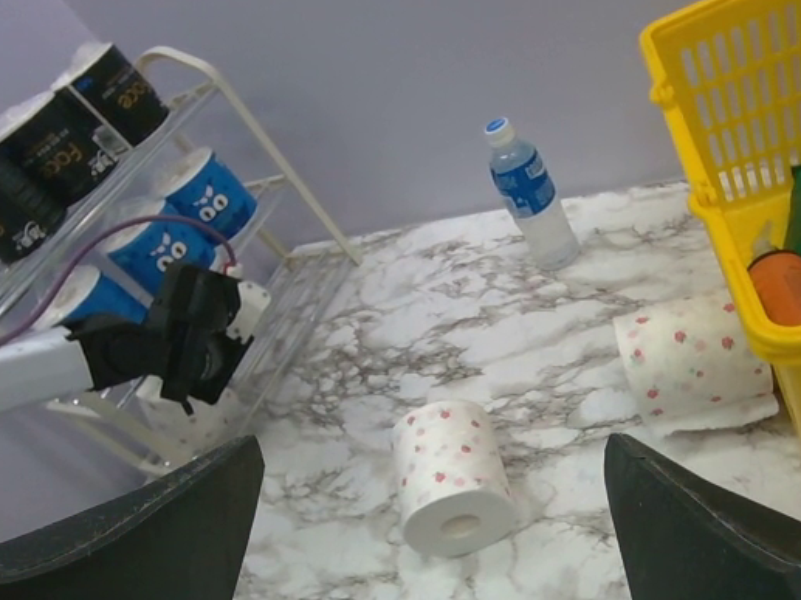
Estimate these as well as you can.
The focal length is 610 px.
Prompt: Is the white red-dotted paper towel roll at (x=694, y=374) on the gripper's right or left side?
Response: right

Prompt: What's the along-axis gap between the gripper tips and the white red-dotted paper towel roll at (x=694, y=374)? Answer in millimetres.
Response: approx. 253 millimetres

